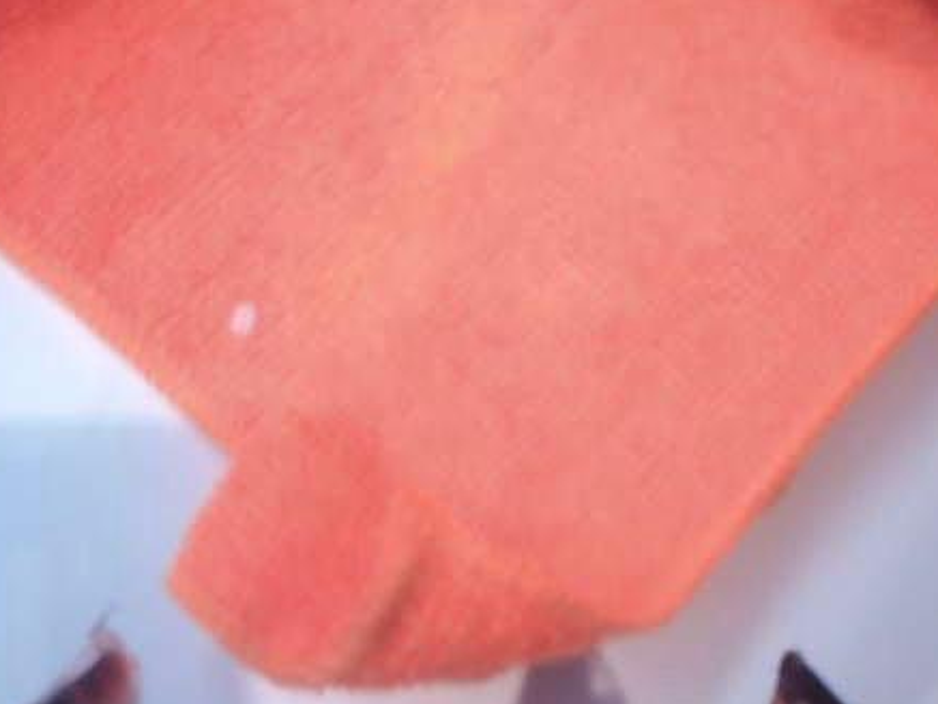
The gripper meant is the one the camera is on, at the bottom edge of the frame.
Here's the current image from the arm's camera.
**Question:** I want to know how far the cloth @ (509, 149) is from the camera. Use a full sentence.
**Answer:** The cloth @ (509, 149) has a depth from the camera of 159 millimetres.

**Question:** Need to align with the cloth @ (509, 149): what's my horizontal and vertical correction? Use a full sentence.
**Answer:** You point straight at the cloth @ (509, 149) after moving 3 millimetres to the right and 24 millimetres up.

